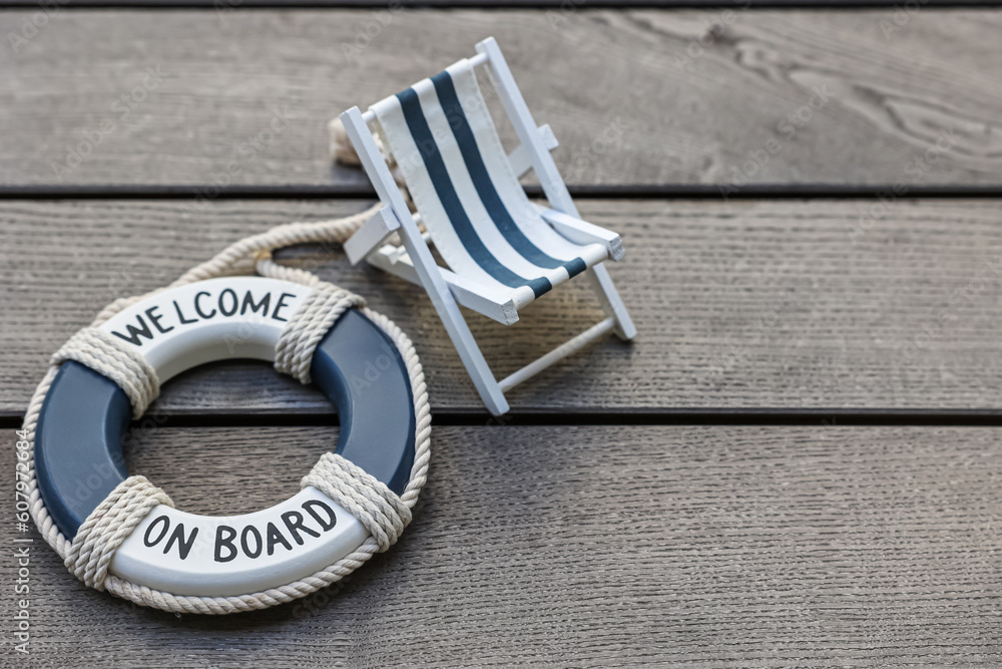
Along the camera's viewing axis, the white and blue life ring @ (226, 539) is 32.8 cm out.
From the look of it, the white wooden chair frame @ (458, 284) is 35.6 cm from the camera.
The camera is separated from the rope loop @ (111, 529) by 32.6 cm.
Along the camera's viewing axis, the point at (281, 422) is 37.8 cm out.
The camera sees the miniature deck chair @ (476, 212) at a depth of 38.5 cm.
The camera sees the point at (299, 255) at a depth of 41.4 cm.
From the rope loop @ (111, 529) to the miniature deck chair @ (476, 212) it is 16.5 cm.
